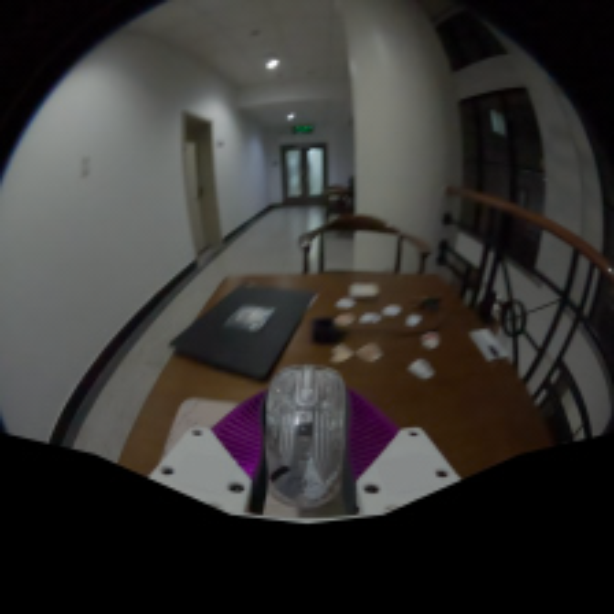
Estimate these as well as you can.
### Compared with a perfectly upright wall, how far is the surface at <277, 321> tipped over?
87°

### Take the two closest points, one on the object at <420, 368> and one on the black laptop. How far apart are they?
22.9 cm

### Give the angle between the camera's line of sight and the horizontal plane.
32°

